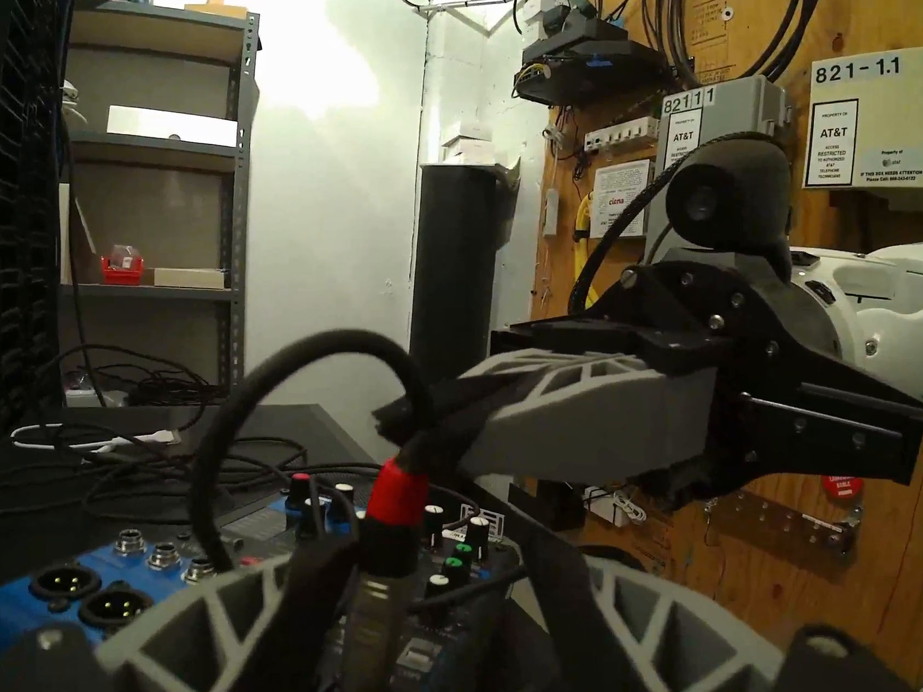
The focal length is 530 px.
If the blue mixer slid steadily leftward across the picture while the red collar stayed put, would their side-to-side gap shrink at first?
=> No.
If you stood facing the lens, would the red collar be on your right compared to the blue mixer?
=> No.
